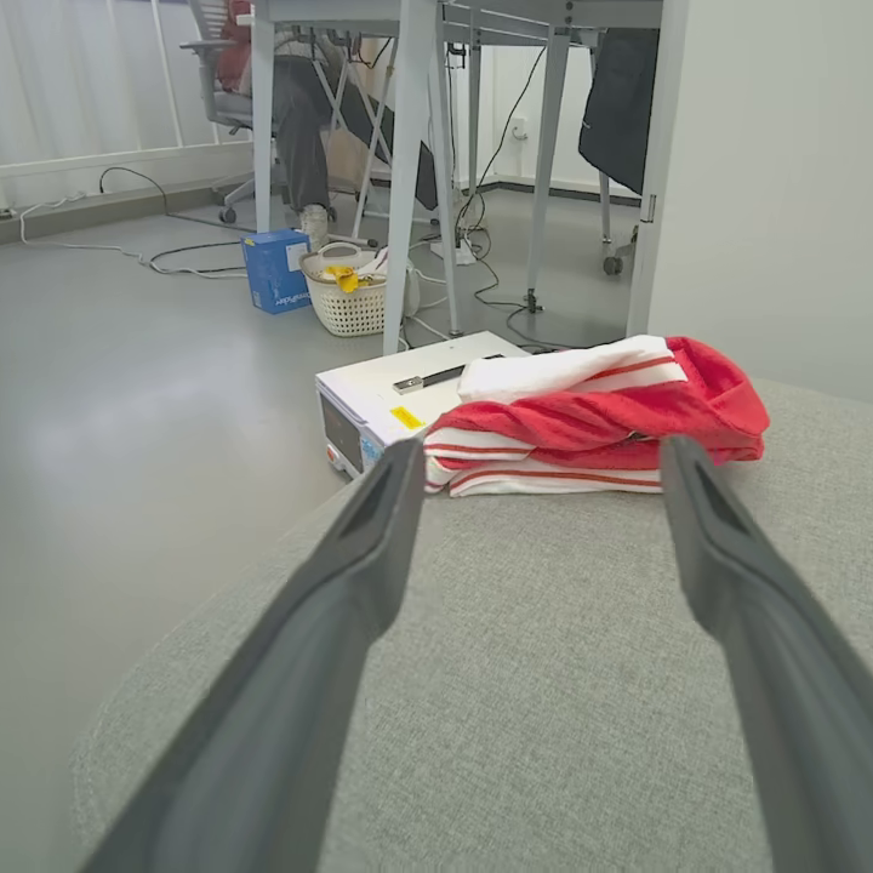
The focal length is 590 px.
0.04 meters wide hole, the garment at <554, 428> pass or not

no

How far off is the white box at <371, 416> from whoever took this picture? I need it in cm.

~76.0 centimeters

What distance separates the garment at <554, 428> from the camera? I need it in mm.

~306 millimeters

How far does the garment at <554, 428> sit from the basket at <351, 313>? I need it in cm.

~109.6 centimeters

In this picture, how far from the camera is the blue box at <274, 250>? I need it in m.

~1.409 meters

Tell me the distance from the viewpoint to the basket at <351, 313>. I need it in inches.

~51.3 inches

